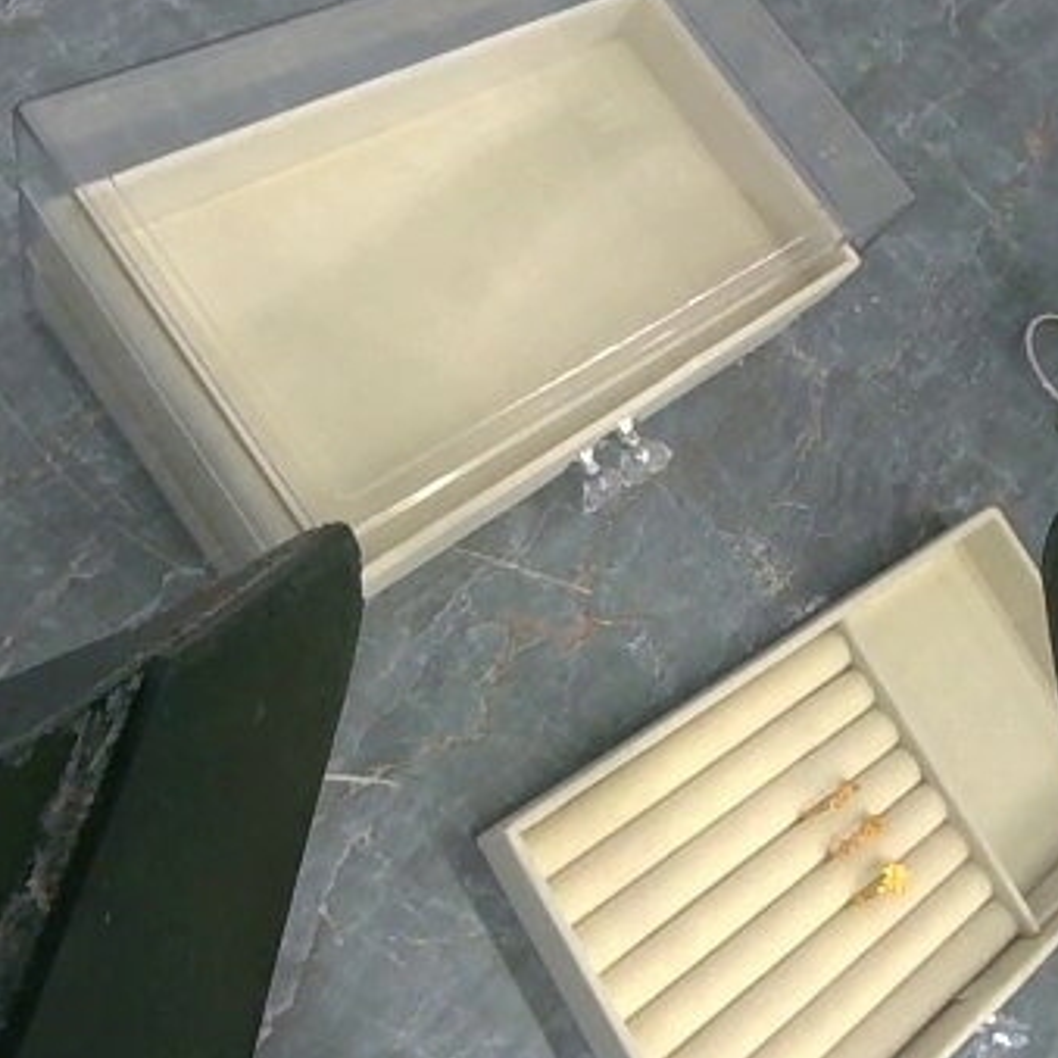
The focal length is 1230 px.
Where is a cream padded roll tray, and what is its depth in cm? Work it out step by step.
Location: (716, 931)
Edges: (728, 682), (962, 1040)
Apparent span = sqrt((962 - 728)^2 + (1040 - 682)^2) = 428 px
Physical span: about 13.2 cm
Distance = focal length * physical span / apparent span = 1230 * 13.2 / 428 = 37.9 cm
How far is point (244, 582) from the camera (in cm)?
12.0
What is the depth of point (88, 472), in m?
0.365
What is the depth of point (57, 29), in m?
0.419
